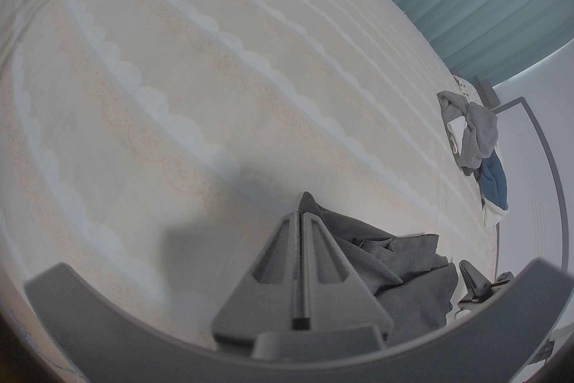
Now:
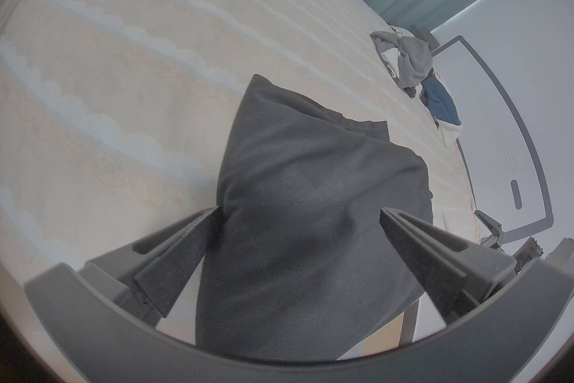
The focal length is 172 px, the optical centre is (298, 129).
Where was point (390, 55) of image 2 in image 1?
[456, 127]
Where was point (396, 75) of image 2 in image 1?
[458, 151]
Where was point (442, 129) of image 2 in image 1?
[487, 210]
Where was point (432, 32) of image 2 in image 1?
[494, 88]
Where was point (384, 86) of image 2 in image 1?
[444, 170]
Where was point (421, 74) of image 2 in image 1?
[484, 156]
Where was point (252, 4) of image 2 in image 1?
[319, 61]
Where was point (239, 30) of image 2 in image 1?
[296, 106]
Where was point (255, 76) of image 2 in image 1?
[304, 189]
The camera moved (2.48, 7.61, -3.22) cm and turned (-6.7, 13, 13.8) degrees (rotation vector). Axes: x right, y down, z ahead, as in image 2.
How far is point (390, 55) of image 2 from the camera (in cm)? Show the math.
Same point in image 1: (456, 127)
Lens distortion: too large to triangulate
Depth: about 41.4 cm
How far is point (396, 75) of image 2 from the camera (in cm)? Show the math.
Same point in image 1: (458, 151)
Lens distortion: too large to triangulate
Depth: about 41.6 cm
